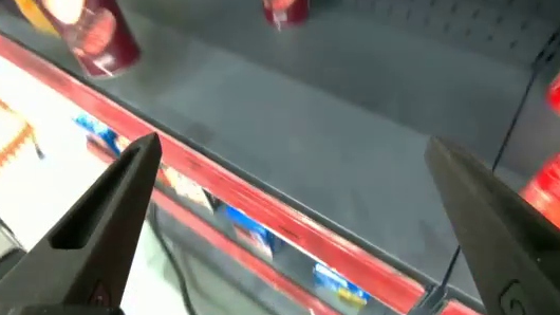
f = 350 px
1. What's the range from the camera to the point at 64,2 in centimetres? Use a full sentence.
Seen from the camera, the point at 64,2 lies at a depth of 31 cm.
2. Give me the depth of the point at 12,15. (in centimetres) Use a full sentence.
Seen from the camera, the point at 12,15 lies at a depth of 53 cm.
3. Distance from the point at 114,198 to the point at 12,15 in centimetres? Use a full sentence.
Taking depth into account, the point at 12,15 and the point at 114,198 are 63 cm apart.
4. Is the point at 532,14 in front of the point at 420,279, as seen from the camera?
no
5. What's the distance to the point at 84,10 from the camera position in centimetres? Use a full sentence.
Looking through the camera, the point at 84,10 is about 32 cm away.
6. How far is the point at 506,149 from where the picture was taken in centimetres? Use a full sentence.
The depth at the point at 506,149 is 33 cm.
